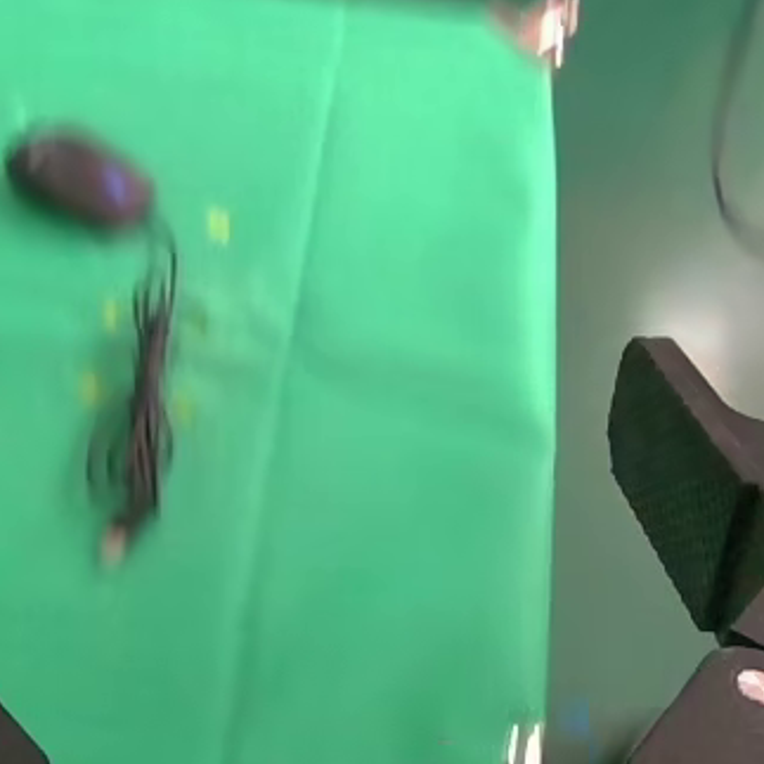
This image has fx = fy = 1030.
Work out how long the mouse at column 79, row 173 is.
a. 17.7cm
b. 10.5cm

b

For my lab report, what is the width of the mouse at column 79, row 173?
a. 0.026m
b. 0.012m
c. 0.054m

c

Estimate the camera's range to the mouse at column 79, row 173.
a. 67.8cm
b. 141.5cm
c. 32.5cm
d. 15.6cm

a

